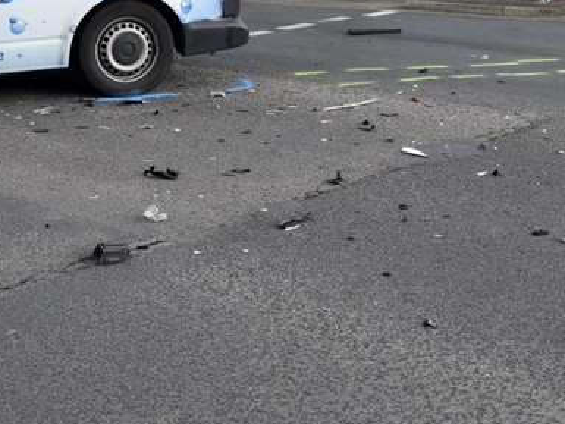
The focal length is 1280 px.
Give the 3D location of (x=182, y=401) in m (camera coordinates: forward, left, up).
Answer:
(4.57, 0.35, -0.67)

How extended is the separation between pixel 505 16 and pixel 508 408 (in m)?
11.8

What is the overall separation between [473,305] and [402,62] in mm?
6541

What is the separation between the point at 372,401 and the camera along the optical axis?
464cm

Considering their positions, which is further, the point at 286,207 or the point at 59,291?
the point at 286,207

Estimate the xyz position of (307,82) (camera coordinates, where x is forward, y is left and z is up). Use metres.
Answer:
(10.79, -0.21, 1.08)

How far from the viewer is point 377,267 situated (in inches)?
240

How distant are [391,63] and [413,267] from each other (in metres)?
5.95

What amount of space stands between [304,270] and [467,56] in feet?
22.4

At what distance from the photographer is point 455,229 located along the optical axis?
6705mm

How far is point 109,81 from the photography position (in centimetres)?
985

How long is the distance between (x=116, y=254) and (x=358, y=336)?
1448mm

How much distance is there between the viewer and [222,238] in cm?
647

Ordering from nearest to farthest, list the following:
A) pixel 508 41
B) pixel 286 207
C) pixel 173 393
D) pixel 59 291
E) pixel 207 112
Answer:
pixel 173 393 → pixel 59 291 → pixel 286 207 → pixel 207 112 → pixel 508 41

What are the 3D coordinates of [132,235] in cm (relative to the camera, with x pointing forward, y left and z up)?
(650, 76, -12)

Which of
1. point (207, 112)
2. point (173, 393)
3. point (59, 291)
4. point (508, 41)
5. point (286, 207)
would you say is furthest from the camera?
point (508, 41)

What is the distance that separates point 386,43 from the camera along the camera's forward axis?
13169mm

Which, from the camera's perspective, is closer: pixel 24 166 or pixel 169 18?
pixel 24 166

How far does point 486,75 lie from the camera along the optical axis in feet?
37.0

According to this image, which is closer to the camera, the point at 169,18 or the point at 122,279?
the point at 122,279

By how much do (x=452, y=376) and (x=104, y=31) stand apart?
223 inches

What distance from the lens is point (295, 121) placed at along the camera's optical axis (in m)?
9.24

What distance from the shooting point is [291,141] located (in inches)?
339
